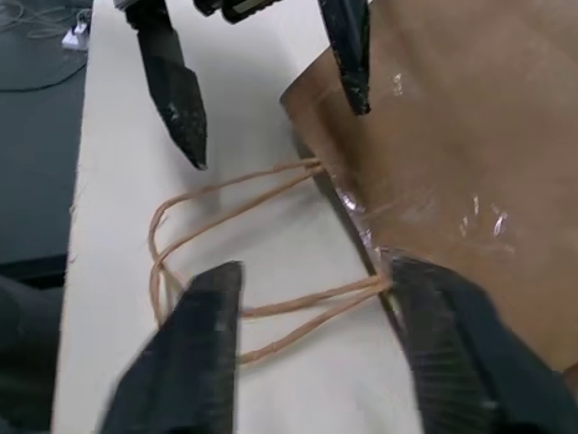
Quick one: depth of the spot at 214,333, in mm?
70
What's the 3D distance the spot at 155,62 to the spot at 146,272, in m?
0.091
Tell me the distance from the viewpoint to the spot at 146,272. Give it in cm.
21.2
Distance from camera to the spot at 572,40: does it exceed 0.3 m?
No.
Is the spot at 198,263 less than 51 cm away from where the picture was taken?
Yes.
